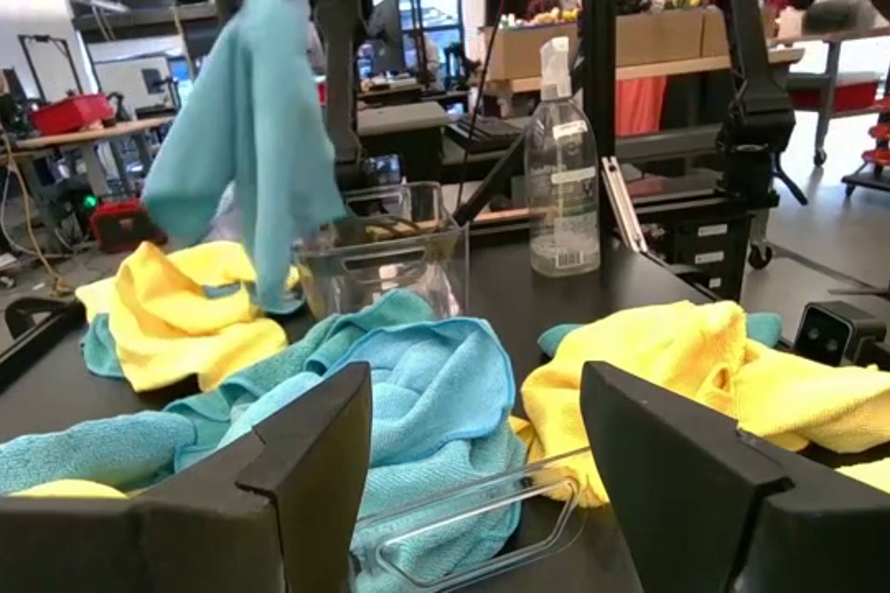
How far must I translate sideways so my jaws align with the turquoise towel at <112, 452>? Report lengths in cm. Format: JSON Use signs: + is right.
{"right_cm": -20.1}
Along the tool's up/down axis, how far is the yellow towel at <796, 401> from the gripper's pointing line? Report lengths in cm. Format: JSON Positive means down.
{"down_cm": 10.8}
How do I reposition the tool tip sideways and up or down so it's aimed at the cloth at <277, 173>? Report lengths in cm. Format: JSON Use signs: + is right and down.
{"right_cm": -14.8, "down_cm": -0.1}
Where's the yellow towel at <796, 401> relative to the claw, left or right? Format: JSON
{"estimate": "right"}
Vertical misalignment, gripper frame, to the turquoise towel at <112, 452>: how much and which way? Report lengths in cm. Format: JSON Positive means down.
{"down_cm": 13.8}
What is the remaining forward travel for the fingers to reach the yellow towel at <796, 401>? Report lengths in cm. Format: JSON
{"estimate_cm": 18.0}
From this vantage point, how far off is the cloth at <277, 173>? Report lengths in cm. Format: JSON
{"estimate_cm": 47.8}
